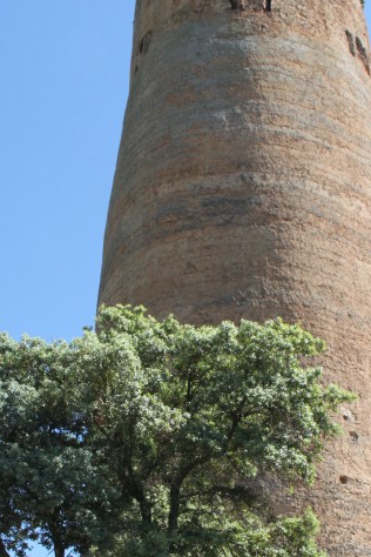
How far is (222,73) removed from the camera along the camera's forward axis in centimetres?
1859

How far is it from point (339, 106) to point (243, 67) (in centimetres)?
204

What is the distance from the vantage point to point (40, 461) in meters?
10.2

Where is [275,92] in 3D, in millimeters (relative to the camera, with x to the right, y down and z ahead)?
(1721, -3541, 18164)

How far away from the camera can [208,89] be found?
18500mm

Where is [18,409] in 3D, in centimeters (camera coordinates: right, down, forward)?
(-192, 150, 1076)

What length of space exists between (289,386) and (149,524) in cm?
221

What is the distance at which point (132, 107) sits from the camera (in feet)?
67.4

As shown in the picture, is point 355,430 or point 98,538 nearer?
point 98,538

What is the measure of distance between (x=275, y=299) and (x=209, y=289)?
1.15 m

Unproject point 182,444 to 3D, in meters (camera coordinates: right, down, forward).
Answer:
(-0.04, 1.88, 10.55)

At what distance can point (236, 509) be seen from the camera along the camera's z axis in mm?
11250

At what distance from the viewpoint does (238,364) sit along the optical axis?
10681mm

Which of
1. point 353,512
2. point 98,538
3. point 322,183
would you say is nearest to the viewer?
point 98,538

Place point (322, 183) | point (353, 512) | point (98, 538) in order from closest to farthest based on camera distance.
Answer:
point (98, 538)
point (353, 512)
point (322, 183)

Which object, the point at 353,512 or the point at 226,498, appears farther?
the point at 353,512

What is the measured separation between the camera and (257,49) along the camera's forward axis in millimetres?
18770

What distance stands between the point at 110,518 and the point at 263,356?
253 cm

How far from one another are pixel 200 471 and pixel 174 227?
22.7 ft

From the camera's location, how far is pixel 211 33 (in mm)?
19351

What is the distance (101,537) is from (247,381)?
7.68 feet

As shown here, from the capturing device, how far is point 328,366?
15053 mm

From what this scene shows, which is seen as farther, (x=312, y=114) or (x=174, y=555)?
(x=312, y=114)
